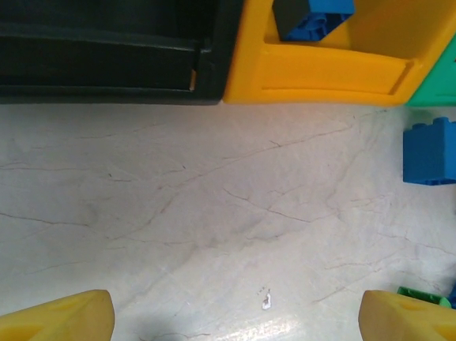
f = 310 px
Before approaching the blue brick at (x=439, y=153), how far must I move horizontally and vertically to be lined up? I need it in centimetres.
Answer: 13.7 to the right, 0.5 up
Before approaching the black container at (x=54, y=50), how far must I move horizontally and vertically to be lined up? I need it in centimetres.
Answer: 6.4 to the left, 6.9 up
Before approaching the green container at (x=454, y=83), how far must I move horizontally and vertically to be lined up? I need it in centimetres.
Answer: 13.8 to the right, 4.8 up
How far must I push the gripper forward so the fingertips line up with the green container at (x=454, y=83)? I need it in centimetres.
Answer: 13.5
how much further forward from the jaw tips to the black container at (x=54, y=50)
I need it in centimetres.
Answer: 5.1
